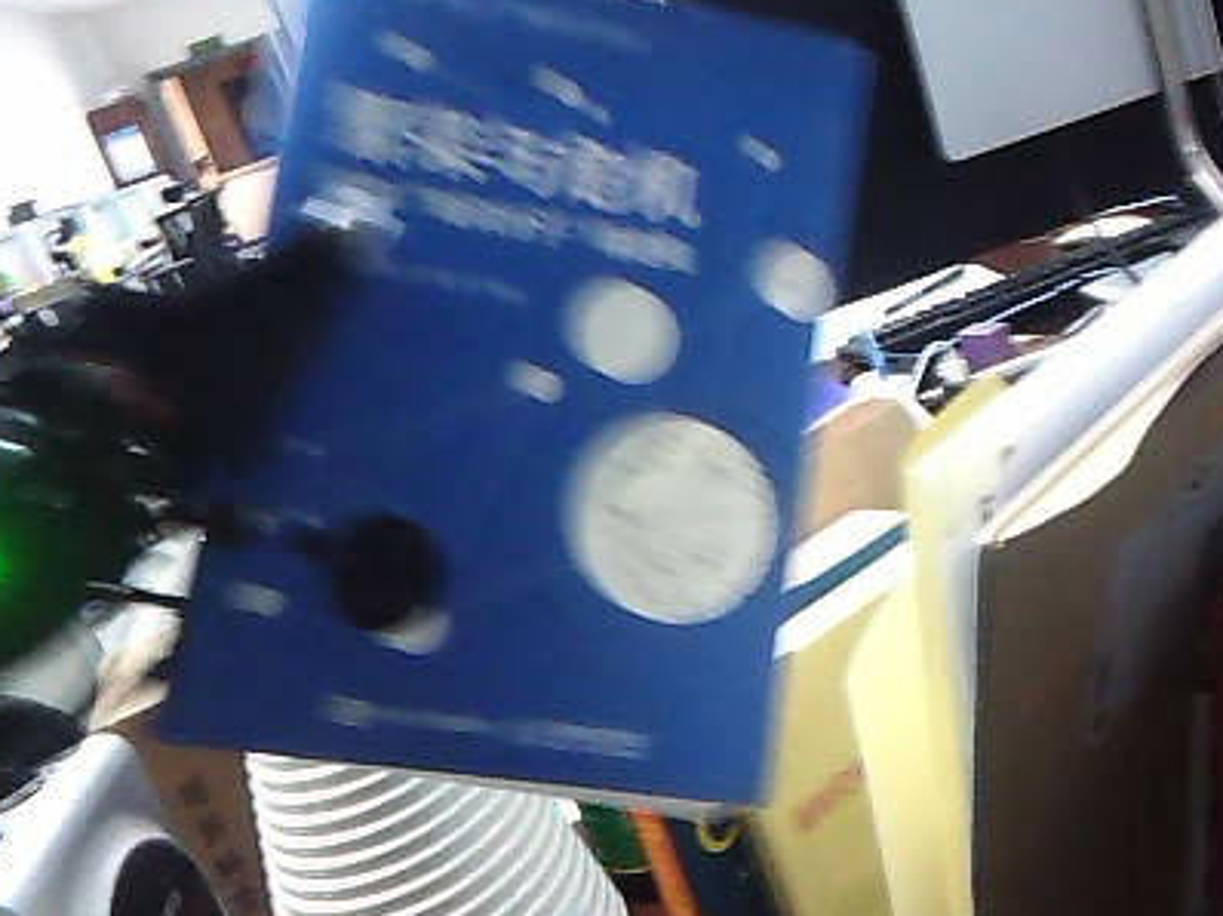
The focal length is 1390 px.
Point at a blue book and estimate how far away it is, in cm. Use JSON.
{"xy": [517, 493], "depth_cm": 38.1}
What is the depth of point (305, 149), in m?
0.383
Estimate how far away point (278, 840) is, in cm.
63.6
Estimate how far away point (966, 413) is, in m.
0.280
